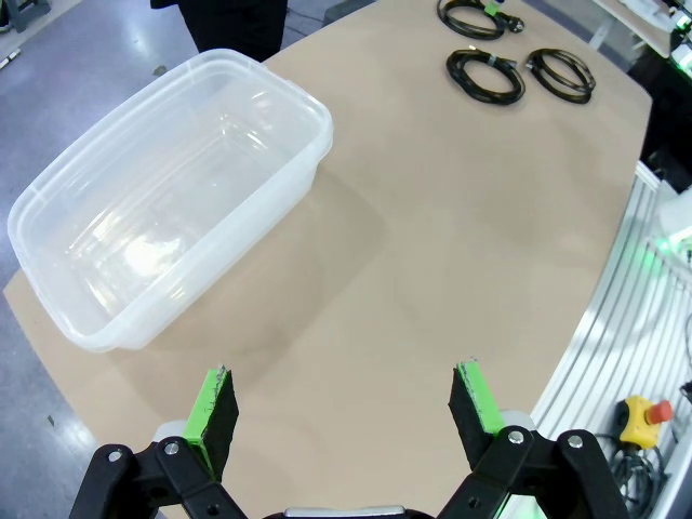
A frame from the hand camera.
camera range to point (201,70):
16.1 inches
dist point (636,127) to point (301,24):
75.1 inches
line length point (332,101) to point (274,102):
5.7 inches
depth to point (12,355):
45.6 inches
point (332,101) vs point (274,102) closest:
point (274,102)
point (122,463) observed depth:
3.2 inches
